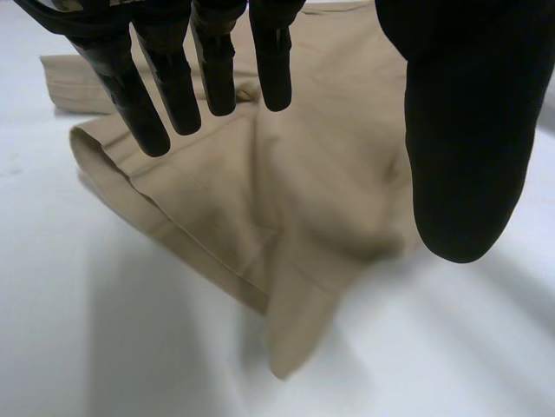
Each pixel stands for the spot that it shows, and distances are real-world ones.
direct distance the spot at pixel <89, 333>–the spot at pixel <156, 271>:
70 millimeters
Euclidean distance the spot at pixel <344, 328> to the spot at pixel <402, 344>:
51 millimeters
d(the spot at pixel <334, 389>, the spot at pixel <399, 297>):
104 millimeters
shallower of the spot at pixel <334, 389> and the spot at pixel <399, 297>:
The spot at pixel <334, 389>
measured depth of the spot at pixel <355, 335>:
287 millimeters
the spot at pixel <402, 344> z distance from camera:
288 millimeters
